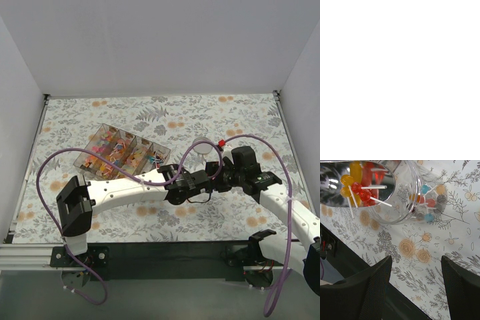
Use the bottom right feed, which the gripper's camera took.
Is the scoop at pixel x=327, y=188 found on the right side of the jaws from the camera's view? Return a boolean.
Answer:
False
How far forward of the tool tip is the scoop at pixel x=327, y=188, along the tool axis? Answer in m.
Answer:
0.061m.
